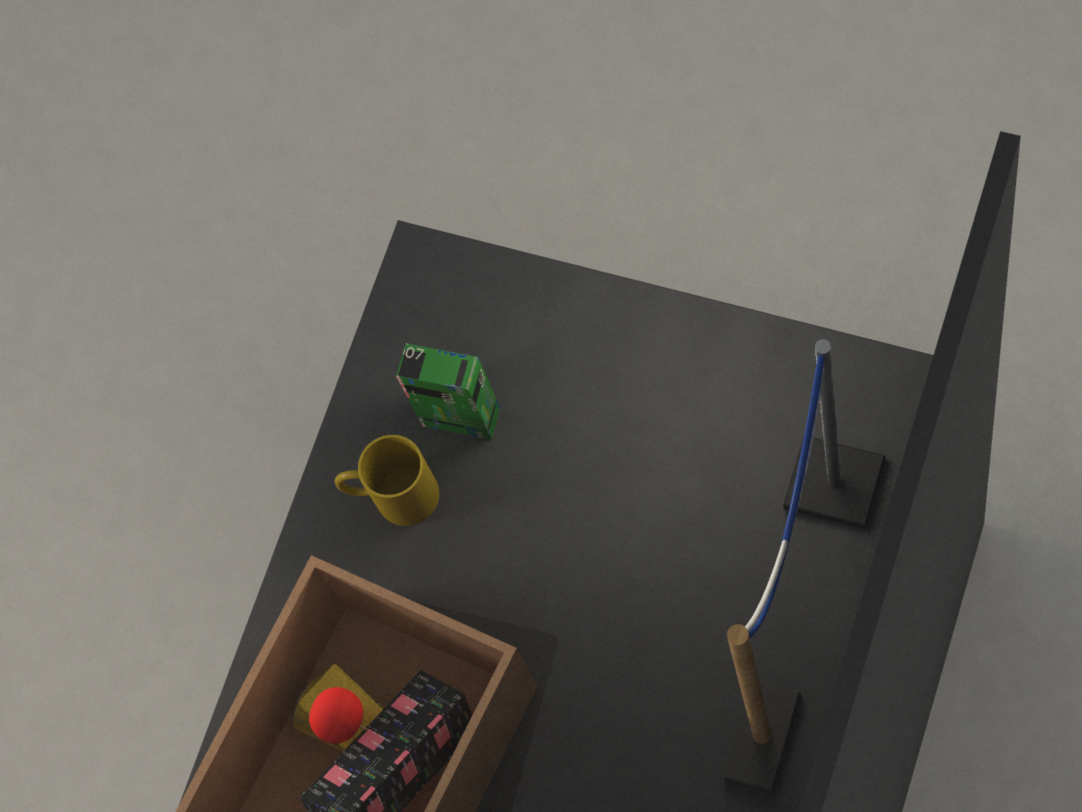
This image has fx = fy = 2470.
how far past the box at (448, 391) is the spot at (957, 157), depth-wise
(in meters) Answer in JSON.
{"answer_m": 0.86}
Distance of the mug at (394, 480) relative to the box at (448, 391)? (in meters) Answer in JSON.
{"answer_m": 0.18}
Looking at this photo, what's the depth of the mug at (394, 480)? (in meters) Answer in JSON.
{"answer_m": 2.97}
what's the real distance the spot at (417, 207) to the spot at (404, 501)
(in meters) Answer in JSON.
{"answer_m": 1.02}
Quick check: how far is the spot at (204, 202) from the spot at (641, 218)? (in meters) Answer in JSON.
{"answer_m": 0.69}
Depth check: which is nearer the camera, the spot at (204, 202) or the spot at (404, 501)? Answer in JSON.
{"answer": "spot at (404, 501)"}
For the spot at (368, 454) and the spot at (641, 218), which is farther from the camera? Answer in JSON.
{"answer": "spot at (641, 218)"}
